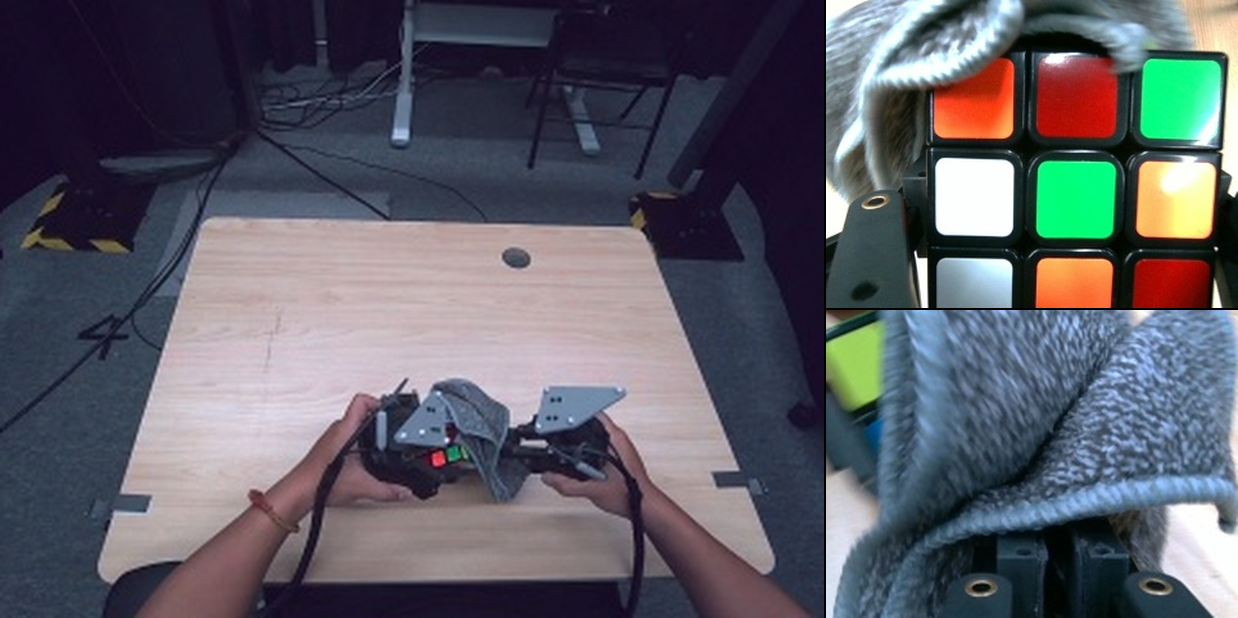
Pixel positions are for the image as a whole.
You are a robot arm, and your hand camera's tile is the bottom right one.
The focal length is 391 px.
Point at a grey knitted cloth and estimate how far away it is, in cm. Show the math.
Location: (1036, 416)
Edges: (879, 465), (1231, 465)
Size in pixels = 1231 - 879 = 352 px
Real size ≈ 7.9 cm
Distance from the camera = focal length · real size / size in pixels = 391 · 7.9 / 352 = 8.8 cm
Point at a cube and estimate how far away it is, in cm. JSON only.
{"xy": [855, 363], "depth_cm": 11.2}
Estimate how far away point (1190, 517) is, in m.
0.214
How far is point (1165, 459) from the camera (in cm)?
8.3
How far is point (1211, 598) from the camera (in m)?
0.186
